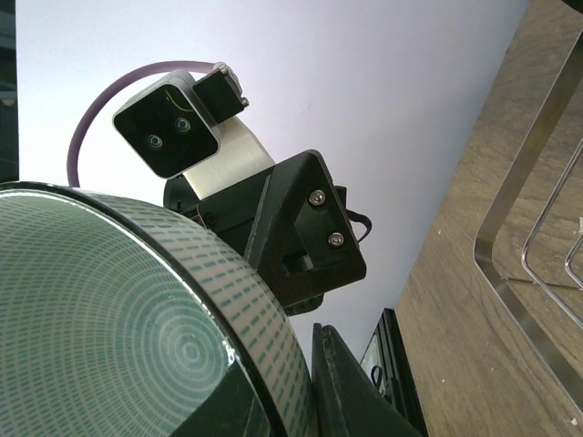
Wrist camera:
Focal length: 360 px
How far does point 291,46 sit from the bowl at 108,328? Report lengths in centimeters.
67.6 centimetres
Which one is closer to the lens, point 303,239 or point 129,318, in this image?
Point 129,318
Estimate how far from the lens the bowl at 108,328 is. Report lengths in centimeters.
12.1 centimetres
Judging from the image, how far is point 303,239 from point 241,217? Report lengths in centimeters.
4.0 centimetres
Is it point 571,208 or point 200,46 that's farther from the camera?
Point 200,46
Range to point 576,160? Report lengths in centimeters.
33.7 centimetres
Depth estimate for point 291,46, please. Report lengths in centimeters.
68.3 centimetres
